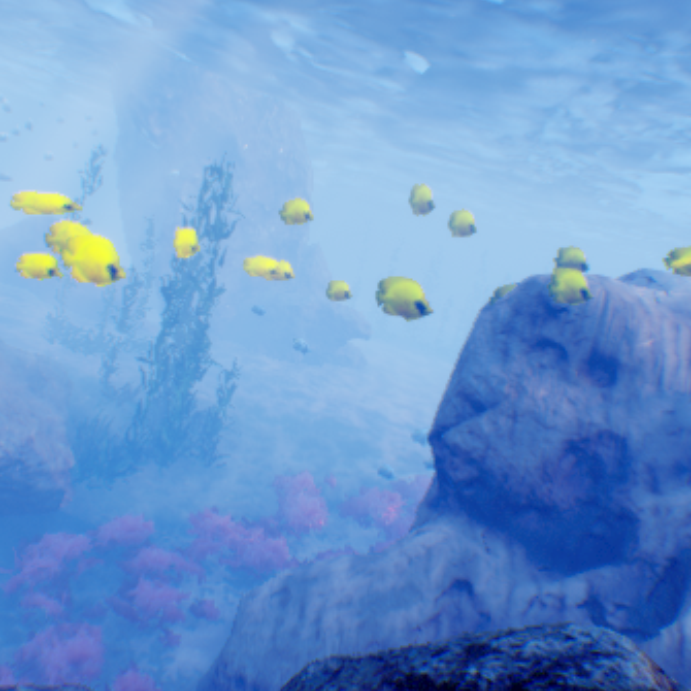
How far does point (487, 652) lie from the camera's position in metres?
2.75

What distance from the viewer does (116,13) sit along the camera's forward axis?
24.2 meters

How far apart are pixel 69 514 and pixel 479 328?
10.8 meters

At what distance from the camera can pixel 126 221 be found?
37432 mm

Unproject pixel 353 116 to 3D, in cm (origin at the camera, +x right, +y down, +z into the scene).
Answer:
(30, -1198, 3366)

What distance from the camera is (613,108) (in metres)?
22.5

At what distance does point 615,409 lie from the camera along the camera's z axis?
940 centimetres

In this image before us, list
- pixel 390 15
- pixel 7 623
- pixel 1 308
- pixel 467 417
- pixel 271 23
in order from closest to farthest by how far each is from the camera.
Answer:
pixel 467 417 < pixel 7 623 < pixel 390 15 < pixel 271 23 < pixel 1 308

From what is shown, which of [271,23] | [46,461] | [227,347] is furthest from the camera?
[227,347]

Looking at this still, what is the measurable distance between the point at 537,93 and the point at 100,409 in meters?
17.9

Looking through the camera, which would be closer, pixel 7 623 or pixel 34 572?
pixel 7 623

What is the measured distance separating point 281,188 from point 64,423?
2044 centimetres

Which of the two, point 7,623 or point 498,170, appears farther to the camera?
point 498,170

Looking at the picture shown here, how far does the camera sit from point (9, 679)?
1058 centimetres

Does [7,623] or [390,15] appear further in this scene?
[390,15]

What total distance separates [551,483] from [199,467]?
12345 mm

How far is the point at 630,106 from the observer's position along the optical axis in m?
21.8

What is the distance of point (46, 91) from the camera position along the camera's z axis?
52724 mm

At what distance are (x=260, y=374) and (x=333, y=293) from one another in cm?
1773

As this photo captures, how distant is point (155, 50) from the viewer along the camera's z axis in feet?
94.9

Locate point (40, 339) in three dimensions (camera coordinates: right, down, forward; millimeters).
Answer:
(-11554, -287, 23997)

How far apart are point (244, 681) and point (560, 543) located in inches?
189

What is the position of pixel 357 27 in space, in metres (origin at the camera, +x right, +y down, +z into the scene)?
(0.31, -9.91, 19.93)
